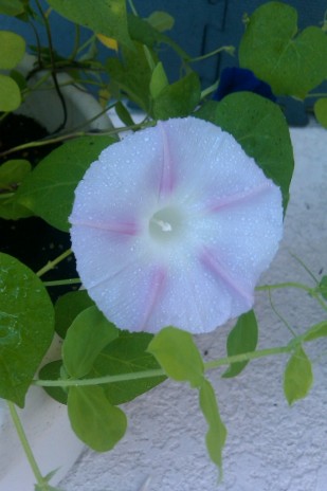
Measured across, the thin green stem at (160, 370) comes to 3 mm.
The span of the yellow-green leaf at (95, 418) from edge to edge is 21 mm.
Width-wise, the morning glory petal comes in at 91 mm.
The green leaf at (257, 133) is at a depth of 521 mm.
